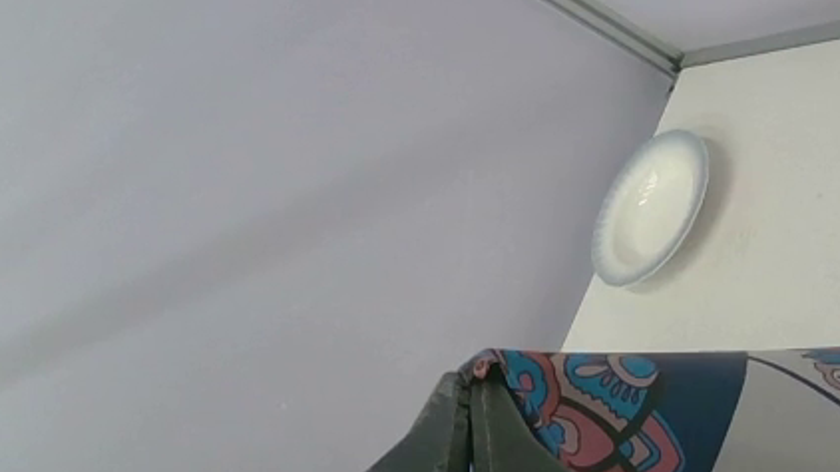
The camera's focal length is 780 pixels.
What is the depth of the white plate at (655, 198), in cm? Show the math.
Actual size ≈ 20.5 cm
Edge pixels: (611, 284), (687, 133)
Size in pixels = √((687 − 611)² + (284 − 133)²) = 169 px
Distance = focal length × actual size / size in pixels = 780 × 20.5 / 169 = 94.6 cm
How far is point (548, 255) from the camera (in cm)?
113.0
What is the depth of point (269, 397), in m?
1.017
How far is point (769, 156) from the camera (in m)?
0.840
